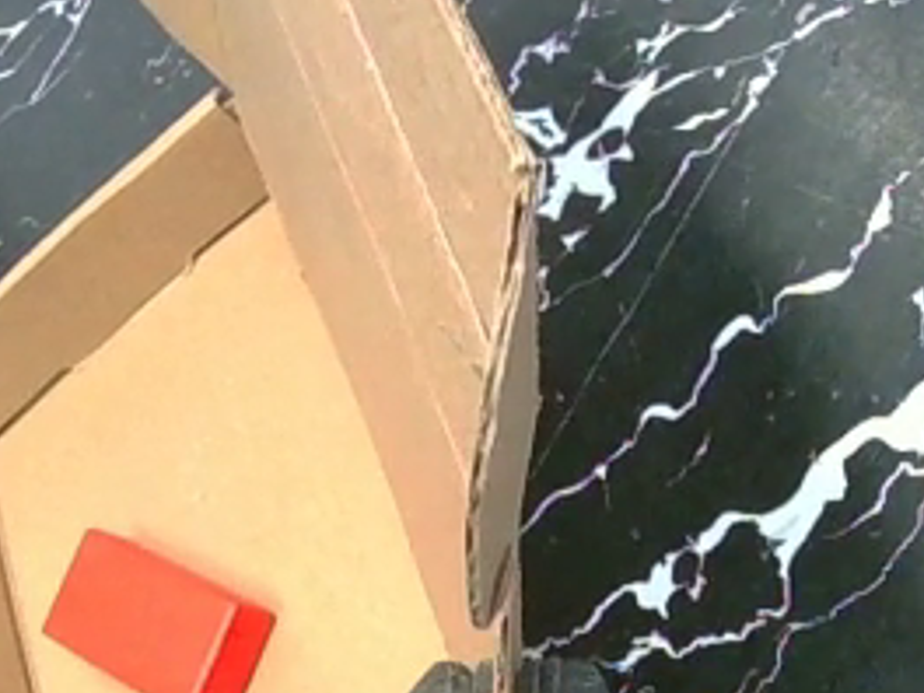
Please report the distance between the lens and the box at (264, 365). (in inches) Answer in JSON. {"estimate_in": 13.3}
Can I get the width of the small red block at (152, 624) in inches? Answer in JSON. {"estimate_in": 1.2}
